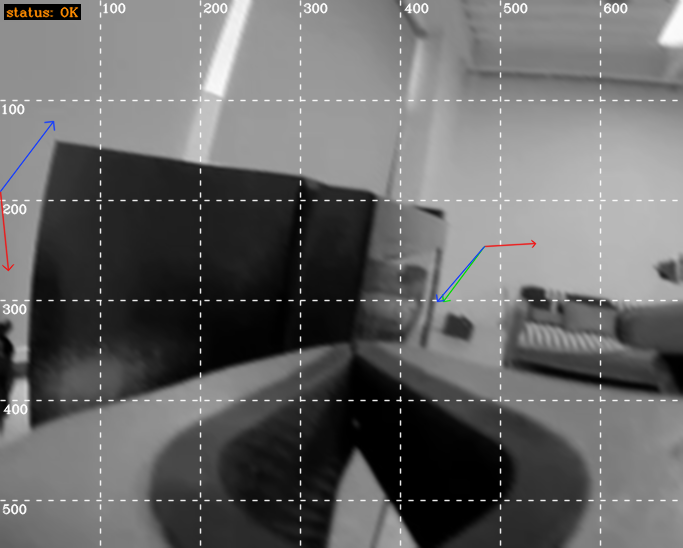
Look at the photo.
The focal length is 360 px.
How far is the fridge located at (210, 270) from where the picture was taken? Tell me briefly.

The depth is 0.234 m.

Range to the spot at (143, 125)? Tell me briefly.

The spot at (143, 125) sits about 0.901 m away.

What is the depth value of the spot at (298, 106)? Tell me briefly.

Roughly 1.446 m.

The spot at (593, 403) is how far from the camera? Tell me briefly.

Roughly 0.074 m from the viewpoint.

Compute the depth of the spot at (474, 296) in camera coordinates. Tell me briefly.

About 3.268 m from the camera.

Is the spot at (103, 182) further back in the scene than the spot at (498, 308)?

no

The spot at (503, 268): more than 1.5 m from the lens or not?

yes

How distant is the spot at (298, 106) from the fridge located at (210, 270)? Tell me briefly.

1.418 m

